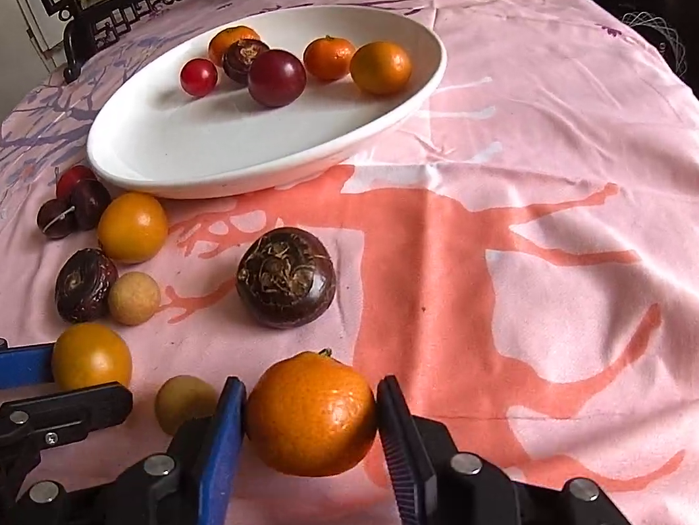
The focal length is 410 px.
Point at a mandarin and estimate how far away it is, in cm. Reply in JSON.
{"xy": [312, 416], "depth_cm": 10.1}
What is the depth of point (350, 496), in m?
0.117
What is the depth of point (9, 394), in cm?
16.5
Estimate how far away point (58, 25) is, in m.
1.077
